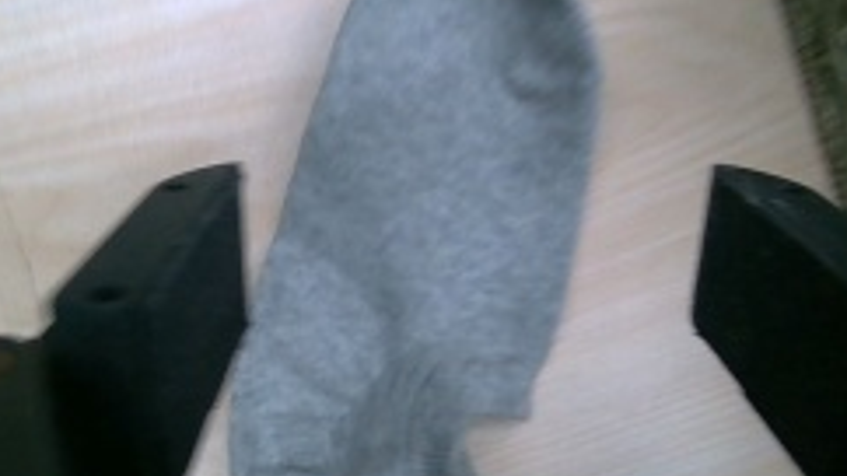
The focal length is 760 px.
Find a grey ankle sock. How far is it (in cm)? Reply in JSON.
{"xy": [418, 236], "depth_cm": 19.3}
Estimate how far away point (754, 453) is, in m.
0.20
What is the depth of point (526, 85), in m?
0.19
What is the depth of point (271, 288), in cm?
19.3
